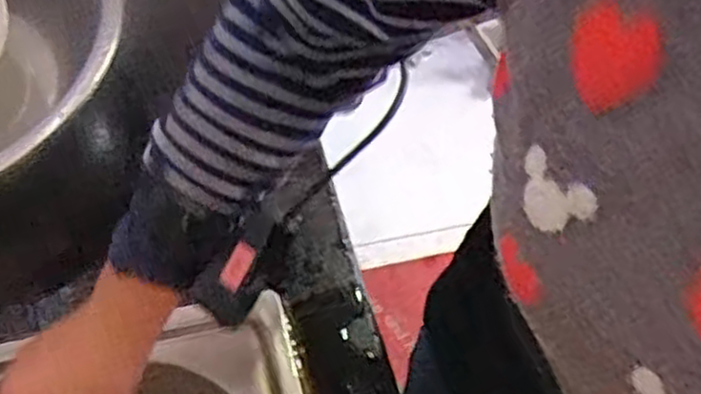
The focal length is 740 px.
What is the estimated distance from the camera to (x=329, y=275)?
0.610m

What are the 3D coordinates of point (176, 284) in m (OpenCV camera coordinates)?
(-0.103, 0.052, 0.432)

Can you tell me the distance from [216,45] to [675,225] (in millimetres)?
266

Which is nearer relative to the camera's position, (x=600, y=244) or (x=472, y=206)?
(x=600, y=244)

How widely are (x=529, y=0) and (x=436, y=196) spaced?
115.8 cm

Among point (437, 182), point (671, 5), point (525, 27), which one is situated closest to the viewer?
point (671, 5)

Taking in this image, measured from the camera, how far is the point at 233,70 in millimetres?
408

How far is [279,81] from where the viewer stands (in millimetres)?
406

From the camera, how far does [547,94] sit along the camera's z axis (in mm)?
236

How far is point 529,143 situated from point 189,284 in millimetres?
245

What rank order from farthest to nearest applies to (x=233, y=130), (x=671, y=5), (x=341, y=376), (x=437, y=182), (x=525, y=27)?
(x=437, y=182) > (x=341, y=376) > (x=233, y=130) > (x=525, y=27) > (x=671, y=5)

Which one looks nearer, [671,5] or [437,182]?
[671,5]

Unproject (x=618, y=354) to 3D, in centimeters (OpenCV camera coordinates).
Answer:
(8.2, 4.8, 25.7)

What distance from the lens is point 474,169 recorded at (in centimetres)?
139.8

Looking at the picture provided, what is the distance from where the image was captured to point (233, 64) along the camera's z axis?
40.7cm

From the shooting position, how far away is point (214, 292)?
0.430 meters

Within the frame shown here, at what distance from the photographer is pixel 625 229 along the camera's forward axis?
233 mm

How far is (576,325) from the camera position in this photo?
268mm

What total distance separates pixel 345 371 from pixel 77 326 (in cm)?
21.0

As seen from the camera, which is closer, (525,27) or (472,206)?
(525,27)

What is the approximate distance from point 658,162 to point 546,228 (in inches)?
1.96

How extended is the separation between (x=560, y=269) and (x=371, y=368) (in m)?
0.337

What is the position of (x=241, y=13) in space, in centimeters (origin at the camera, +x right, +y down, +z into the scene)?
(-5.8, -9.9, 38.9)
